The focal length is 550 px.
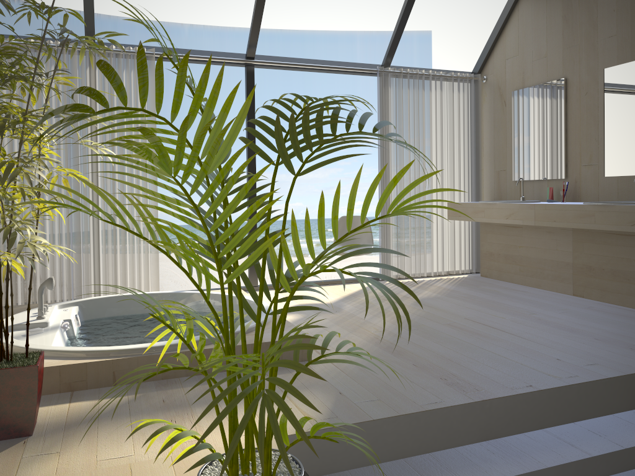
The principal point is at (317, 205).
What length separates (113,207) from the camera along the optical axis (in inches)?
45.8

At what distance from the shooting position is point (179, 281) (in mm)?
14839

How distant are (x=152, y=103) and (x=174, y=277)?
10880 mm

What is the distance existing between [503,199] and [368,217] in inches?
405

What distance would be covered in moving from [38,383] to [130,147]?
1.52 m

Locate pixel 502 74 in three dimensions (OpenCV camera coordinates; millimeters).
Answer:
(1856, -1308, 5503)

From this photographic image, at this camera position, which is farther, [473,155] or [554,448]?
[473,155]

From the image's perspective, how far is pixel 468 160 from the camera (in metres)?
5.68

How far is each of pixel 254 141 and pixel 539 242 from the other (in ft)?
8.90

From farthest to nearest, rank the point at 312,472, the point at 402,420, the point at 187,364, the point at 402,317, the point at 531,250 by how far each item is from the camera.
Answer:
1. the point at 531,250
2. the point at 402,317
3. the point at 402,420
4. the point at 312,472
5. the point at 187,364

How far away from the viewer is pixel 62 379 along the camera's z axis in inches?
96.6

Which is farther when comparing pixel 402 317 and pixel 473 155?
pixel 473 155

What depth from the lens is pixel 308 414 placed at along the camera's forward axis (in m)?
2.17

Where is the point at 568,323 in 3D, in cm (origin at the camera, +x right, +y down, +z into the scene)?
(165, 78, 360)

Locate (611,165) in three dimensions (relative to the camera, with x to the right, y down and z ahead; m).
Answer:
(2.32, -0.31, 4.35)

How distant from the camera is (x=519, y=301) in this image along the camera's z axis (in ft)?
14.3

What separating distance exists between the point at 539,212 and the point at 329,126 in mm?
11624

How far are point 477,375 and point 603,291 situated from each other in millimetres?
2223

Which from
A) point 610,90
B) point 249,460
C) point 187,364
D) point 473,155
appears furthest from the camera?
point 473,155

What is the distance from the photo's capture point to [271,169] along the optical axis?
15444mm

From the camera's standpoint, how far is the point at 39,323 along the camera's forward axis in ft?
10.4

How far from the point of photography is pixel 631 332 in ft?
11.0

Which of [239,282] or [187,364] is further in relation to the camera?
[239,282]
